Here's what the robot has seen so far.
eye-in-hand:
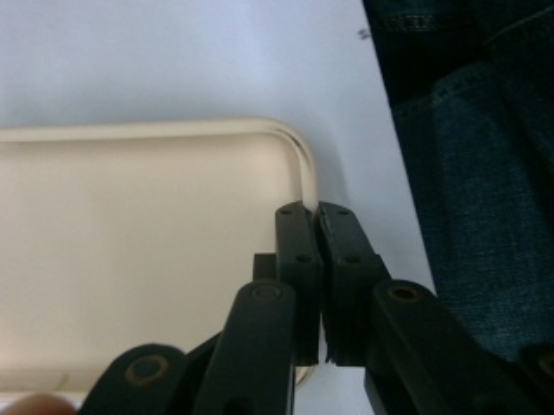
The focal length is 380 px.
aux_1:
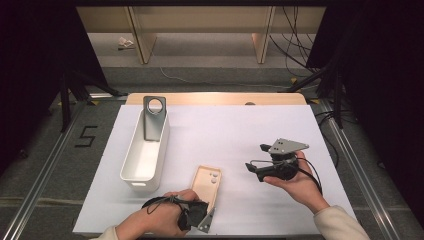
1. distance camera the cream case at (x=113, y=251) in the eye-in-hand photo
12 centimeters
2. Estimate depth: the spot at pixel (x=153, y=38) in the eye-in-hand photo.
13 centimeters
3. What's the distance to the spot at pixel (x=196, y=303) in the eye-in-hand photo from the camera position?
12 centimeters
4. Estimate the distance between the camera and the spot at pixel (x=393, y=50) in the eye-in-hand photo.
22 centimeters
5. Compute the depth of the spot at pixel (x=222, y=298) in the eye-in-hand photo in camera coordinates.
12 centimeters
